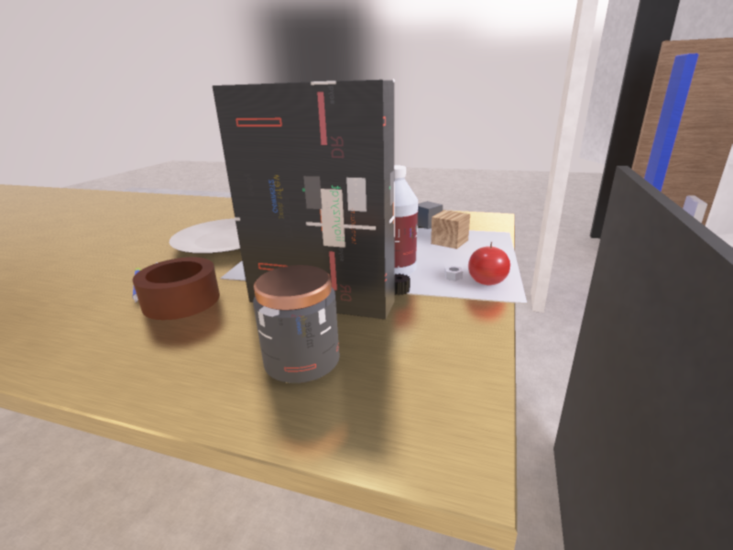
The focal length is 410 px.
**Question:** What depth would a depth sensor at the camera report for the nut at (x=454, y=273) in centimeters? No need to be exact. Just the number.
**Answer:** 63

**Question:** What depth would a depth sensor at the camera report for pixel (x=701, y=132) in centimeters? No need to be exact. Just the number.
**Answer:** 182

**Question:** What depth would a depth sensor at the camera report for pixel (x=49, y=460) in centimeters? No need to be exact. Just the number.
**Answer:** 121

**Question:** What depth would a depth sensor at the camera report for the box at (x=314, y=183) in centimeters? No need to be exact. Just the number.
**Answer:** 49

